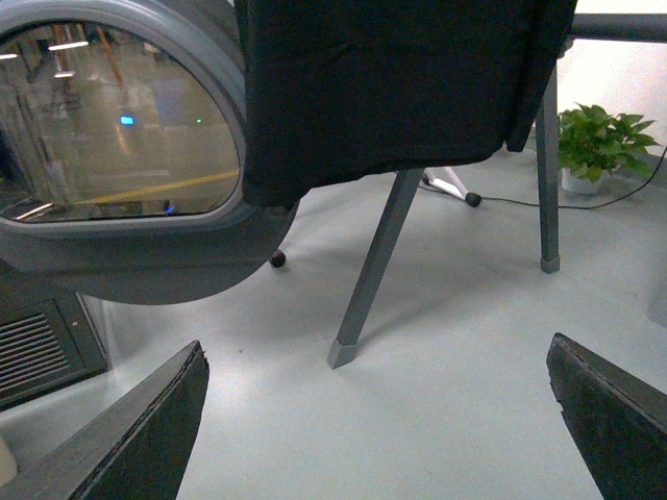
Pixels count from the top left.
1. Of the spot at [31, 356] and the spot at [130, 18], which one is farther from the camera?
(a) the spot at [130, 18]
(b) the spot at [31, 356]
b
2. The spot at [232, 141] is how far from the camera?
(a) 45.3 centimetres
(b) 68.7 centimetres
a
3. Compute the depth difference, the spot at [403, 200] minus the spot at [287, 189].
(a) 40.4 centimetres
(b) 20.6 centimetres
b
